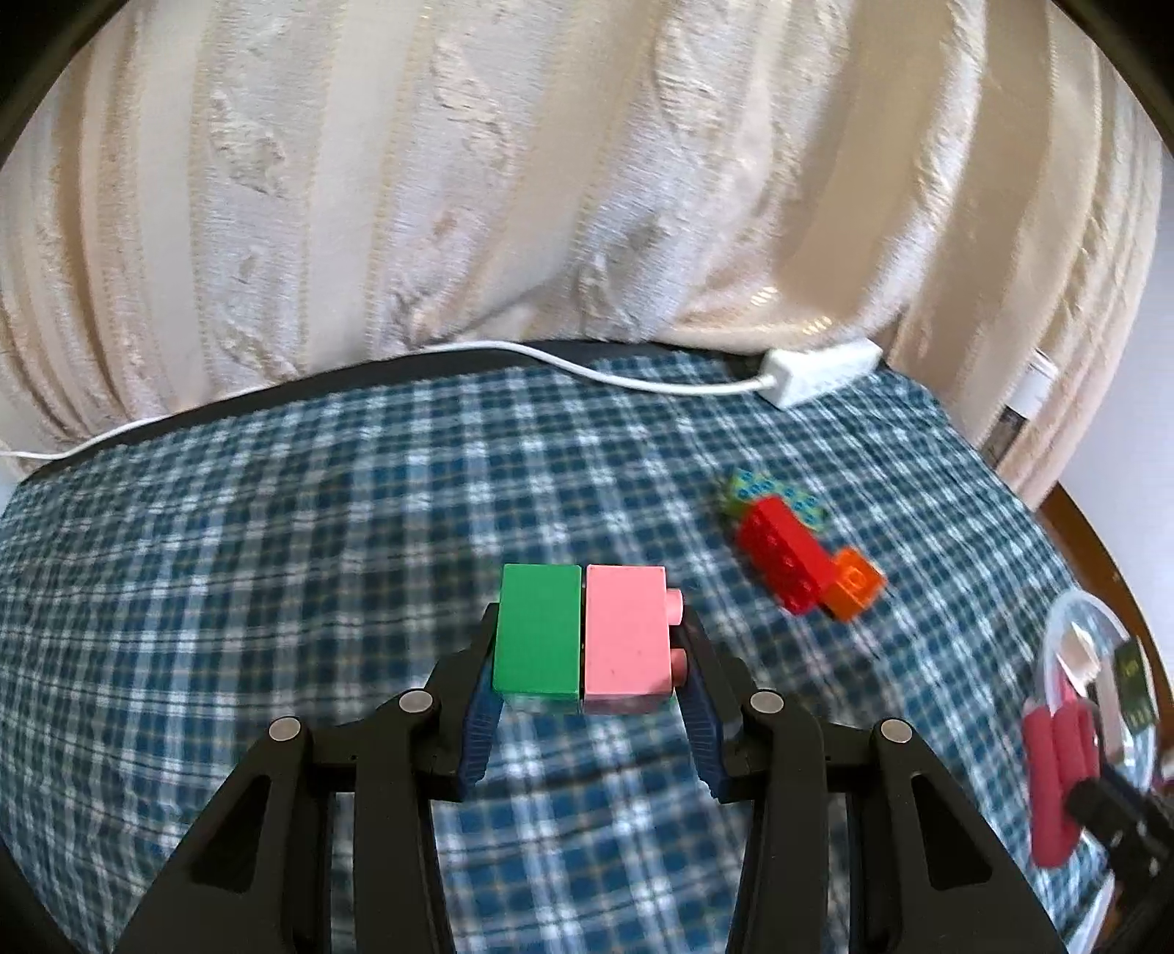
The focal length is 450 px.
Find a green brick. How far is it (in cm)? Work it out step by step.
Location: (540, 614)
Edge pixels: (497, 632), (580, 634)
Apparent span = sqrt((580 - 497)^2 + (634 - 632)^2) = 83 px
Actual span: about 1.9 cm
Depth = focal length * actual span / apparent span = 450 * 1.9 / 83 = 10.3 cm
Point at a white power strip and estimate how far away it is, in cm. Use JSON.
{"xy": [800, 376], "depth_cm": 34.6}
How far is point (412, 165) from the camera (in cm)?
24.3
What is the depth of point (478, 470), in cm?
28.3
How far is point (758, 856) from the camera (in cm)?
4.4
